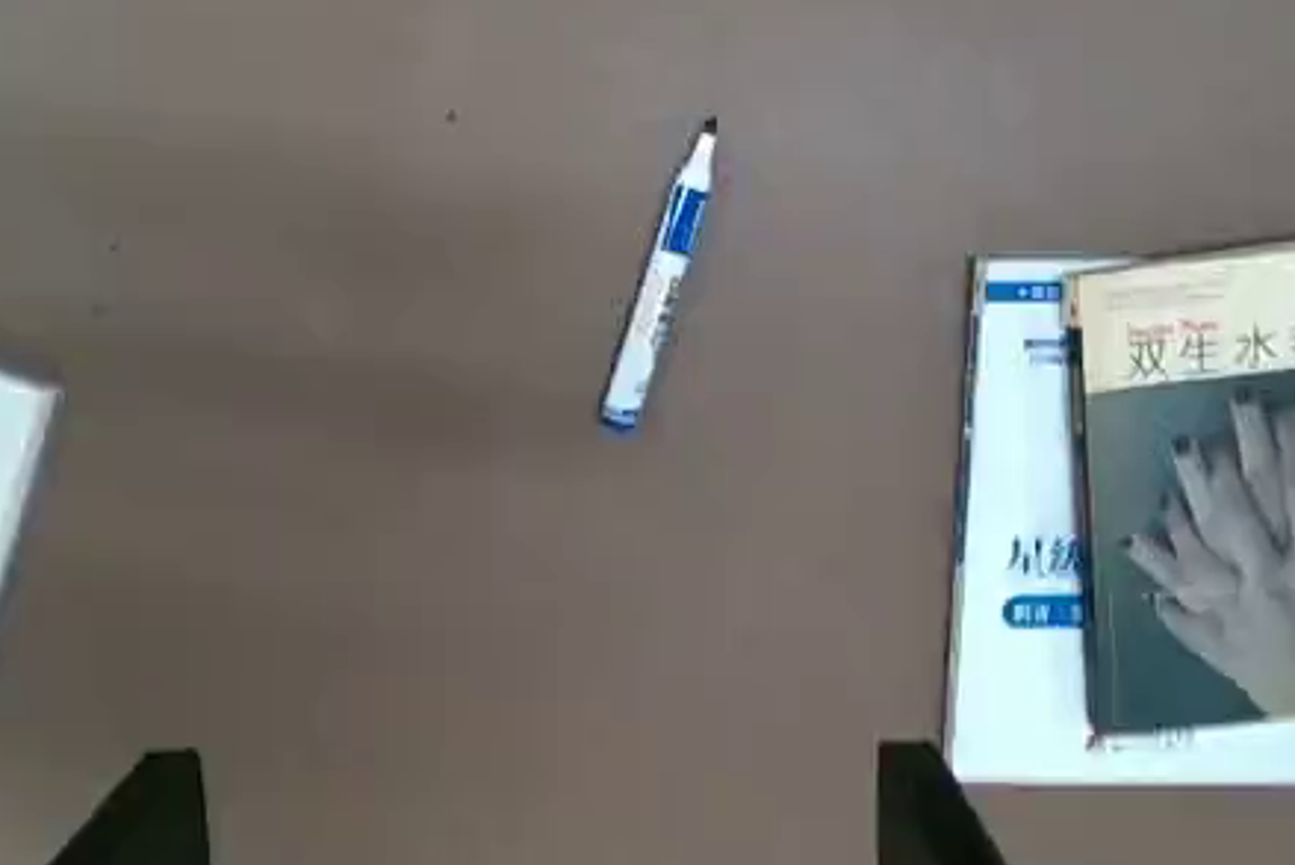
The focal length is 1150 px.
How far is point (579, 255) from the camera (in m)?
0.490
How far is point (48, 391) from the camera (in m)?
0.493
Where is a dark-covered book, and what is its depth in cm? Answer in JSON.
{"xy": [1272, 479], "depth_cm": 48.2}
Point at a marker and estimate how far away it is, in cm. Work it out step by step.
Location: (659, 276)
Endpoints: (616, 429), (712, 119)
Size in the image = √((712 − 616)² + (429 − 119)²) = 325 px
Real size ≈ 13.7 cm
Distance = focal length × real size / size in the image = 1150 × 13.7 / 325 = 48.5 cm
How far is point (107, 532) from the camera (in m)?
0.508
